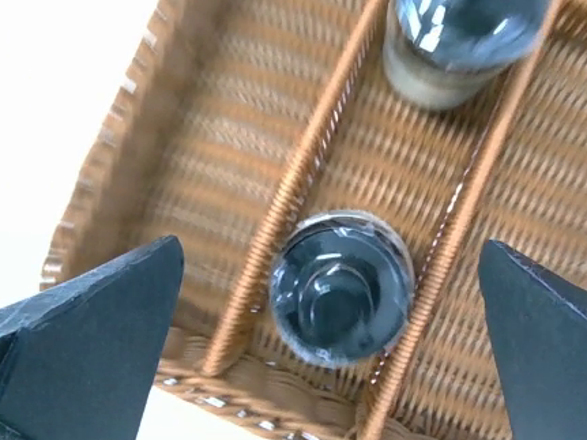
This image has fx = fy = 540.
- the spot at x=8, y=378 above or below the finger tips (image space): below
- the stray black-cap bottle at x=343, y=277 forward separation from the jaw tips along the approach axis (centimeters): 1.7
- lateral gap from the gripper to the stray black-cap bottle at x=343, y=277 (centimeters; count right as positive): +0.4
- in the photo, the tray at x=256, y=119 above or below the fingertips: above
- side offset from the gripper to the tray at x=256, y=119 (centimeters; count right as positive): -5.0
